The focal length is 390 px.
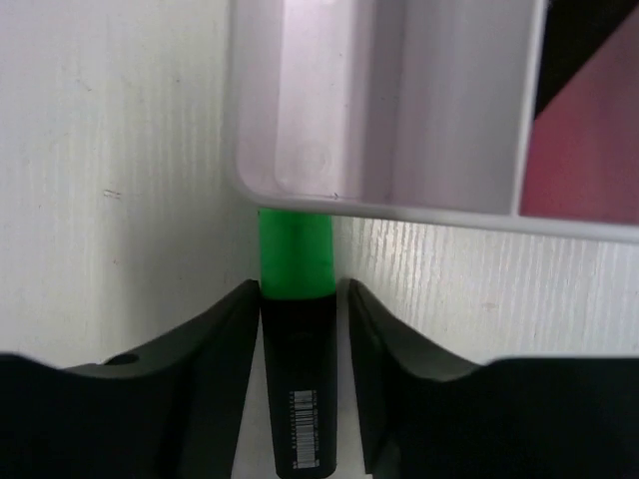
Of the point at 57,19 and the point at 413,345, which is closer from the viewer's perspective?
the point at 413,345

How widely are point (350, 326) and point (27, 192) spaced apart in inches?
5.06

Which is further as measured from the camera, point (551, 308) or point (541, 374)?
point (551, 308)

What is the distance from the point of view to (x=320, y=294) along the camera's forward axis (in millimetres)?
135

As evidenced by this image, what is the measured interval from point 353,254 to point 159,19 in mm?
110

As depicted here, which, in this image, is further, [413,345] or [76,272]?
[76,272]

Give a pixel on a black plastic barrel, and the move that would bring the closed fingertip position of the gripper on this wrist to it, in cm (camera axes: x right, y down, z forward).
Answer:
[296, 350], offset (-0.2, 2.0, -1.3)

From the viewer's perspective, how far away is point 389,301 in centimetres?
15.2

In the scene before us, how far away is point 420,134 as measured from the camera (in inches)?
5.16

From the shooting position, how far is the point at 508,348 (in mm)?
155

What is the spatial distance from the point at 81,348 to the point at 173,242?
0.184 ft

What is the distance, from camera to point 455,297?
152 mm

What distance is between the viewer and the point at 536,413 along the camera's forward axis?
0.031 metres

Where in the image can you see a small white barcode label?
[307,454]

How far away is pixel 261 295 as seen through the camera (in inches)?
5.46

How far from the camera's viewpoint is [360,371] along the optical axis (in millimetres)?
106

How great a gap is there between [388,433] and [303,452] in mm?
93

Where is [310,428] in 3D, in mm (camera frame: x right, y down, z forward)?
(-4, 67, 143)

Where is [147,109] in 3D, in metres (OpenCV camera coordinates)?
(-0.063, -0.050, 0.141)
